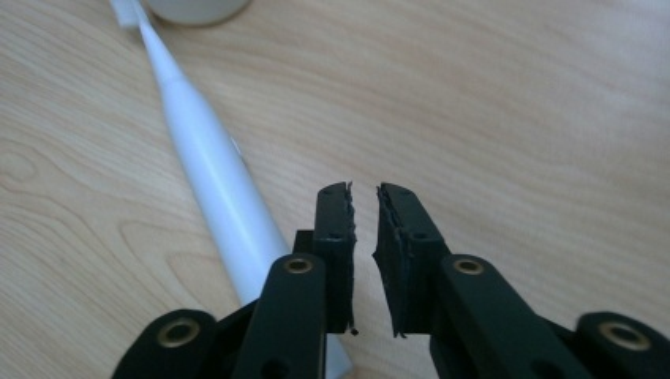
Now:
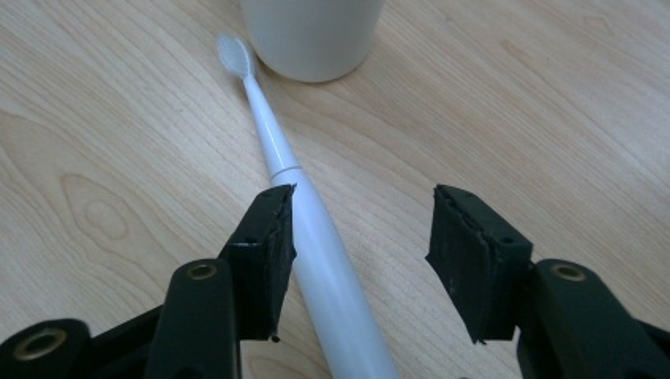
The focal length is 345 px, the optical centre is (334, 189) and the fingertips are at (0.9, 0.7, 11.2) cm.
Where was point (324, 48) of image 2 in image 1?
out of view
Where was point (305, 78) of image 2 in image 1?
[197, 18]
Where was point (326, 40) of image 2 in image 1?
out of view
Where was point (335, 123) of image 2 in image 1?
[231, 51]
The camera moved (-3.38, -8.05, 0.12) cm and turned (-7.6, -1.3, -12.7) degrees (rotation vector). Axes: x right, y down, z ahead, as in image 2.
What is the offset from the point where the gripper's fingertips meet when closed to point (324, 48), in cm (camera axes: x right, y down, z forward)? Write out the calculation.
Same point in image 1: out of view, so can't triangulate
Estimated depth ≈ 16.4 cm
Right of the camera = (x − centre x) × depth ÷ focal length = (324 − 334) × 16.4 ÷ 345 = -0.5 cm
Down from the camera = (y − centre y) × depth ÷ focal length = (48 − 189) × 16.4 ÷ 345 = -6.7 cm
Offset = (right, down, depth) − fingertips = (-0.5, -6.7, 16.4) − (0.9, 0.7, 11.2) = (-1.4, -7.4, 5.2) cm
Would closing now pinch that exact spot? no
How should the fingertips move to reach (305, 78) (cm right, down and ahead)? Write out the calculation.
Same point in image 1: (197, 18)
Lens distortion: small
With the camera's turn undone = (197, 18) rotated by (7.6, 1.3, 12.7) degrees = (244, -70)
Disparity in y = -70 − 78 = -148 px
Pixels from centre = -70 − 189 = -259 px
Depth = (focal length × move down − pixels from centre × move ahead) ÷ disparity = (345 × (-8.05) − (-259) × 0.12) ÷ (-148) = (-2777.25 − (-31.08)) ÷ (-148) = -2746.17 ÷ (-148) = 18.6 cm
Right of the camera = (x − centre x) × depth ÷ focal length = (305 − 334) × 18.6 ÷ 345 = -1.6 cm
Down from the camera = (y − centre y) × depth ÷ focal length = (78 − 189) × 18.6 ÷ 345 = -6.0 cm
Offset = (right, down, depth) − fingertips = (-1.6, -6.0, 18.6) − (0.9, 0.7, 11.2) = (-2.5, -6.7, 7.4) cm
Would closing now pinch that exact spot? no
